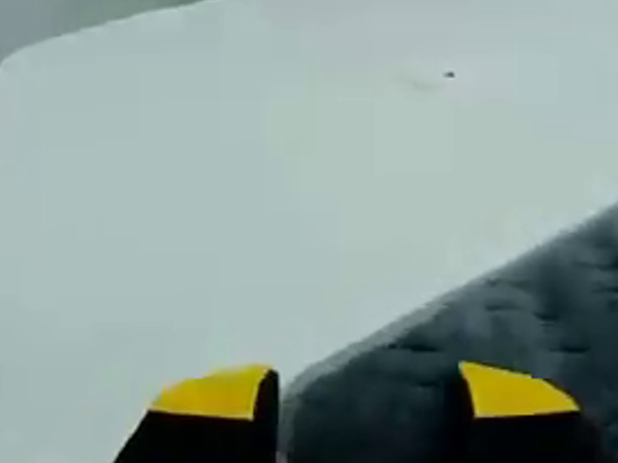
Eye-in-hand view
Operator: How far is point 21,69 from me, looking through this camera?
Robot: 59.2cm
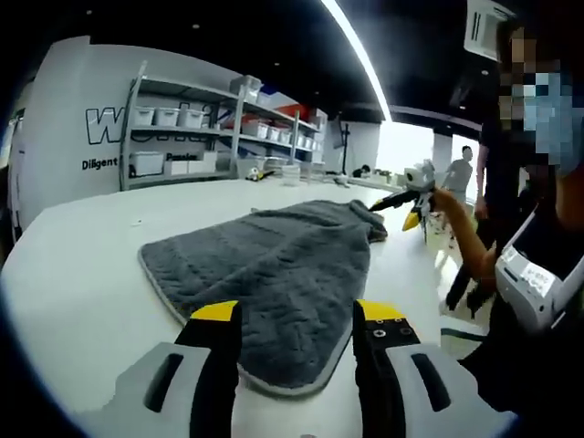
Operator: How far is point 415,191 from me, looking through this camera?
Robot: 42.6cm
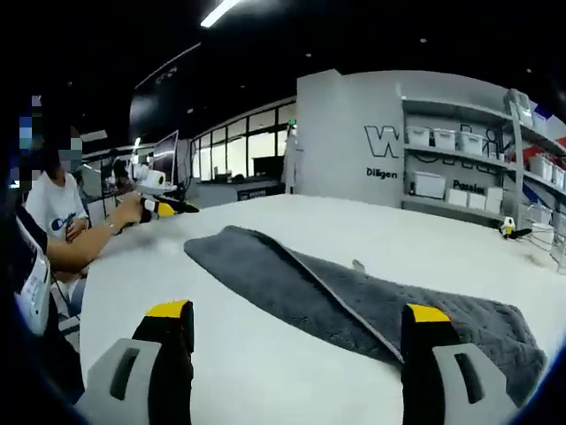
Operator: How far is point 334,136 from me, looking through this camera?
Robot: 261.9cm
